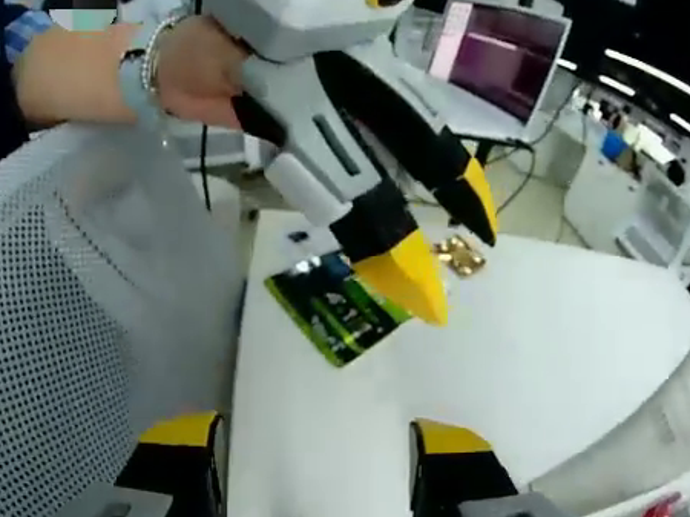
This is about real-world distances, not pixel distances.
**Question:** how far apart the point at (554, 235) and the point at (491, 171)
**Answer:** 985 millimetres

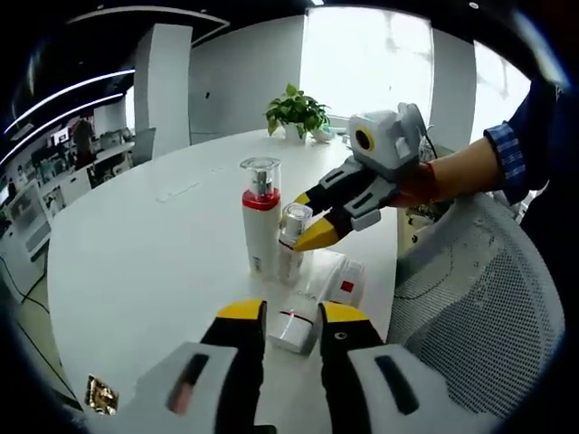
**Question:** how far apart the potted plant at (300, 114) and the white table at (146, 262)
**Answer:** 1048 millimetres

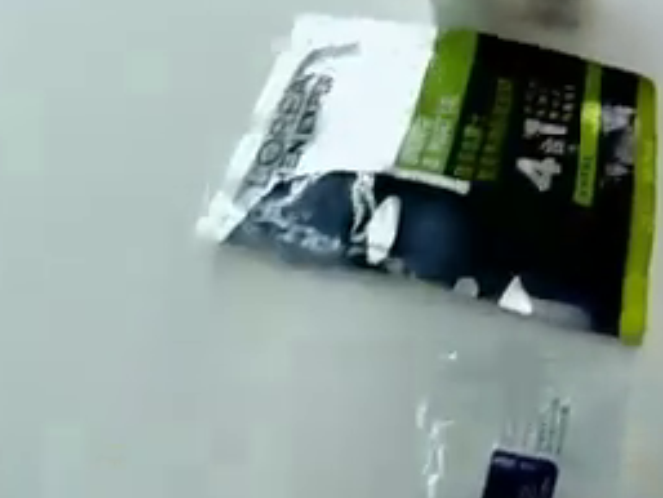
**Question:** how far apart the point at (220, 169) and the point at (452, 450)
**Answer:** 138 millimetres

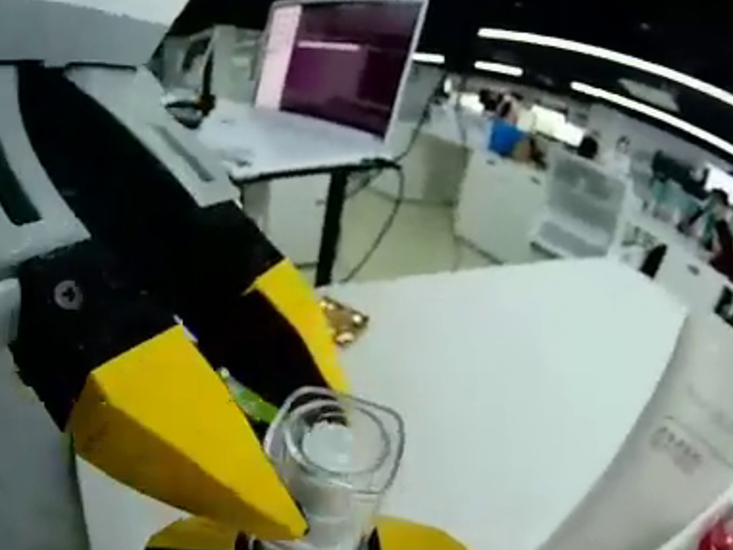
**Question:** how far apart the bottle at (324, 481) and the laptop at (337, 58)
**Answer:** 639 millimetres

